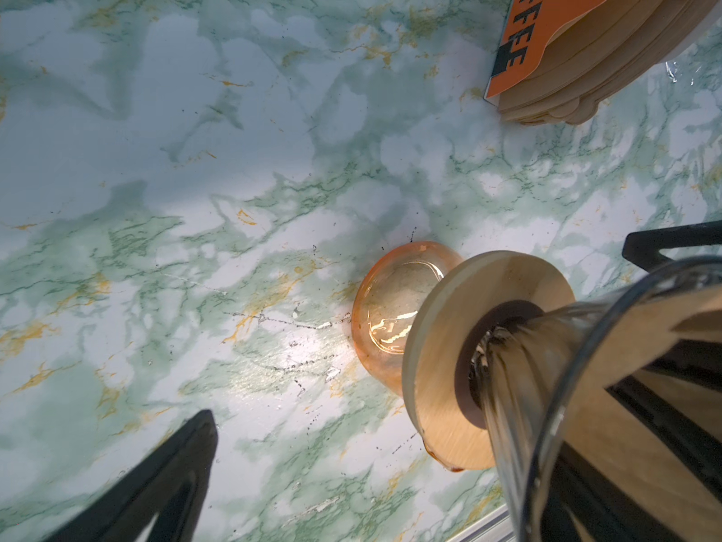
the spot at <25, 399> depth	6.7 in
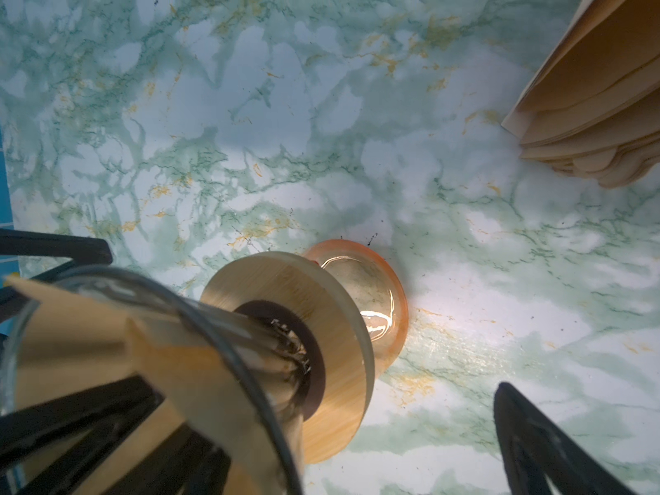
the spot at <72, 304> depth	3.0 in
